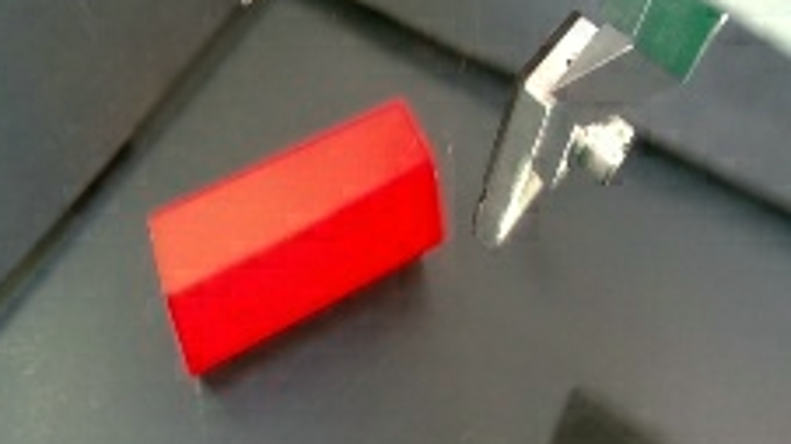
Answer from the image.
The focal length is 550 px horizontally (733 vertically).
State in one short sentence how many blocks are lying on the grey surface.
There is one block.

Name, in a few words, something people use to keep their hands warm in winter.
A pair of gloves

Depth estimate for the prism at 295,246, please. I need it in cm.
18.8 centimetres

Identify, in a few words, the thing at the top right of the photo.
A metallic gripper finger

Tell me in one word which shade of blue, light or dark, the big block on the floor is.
Red

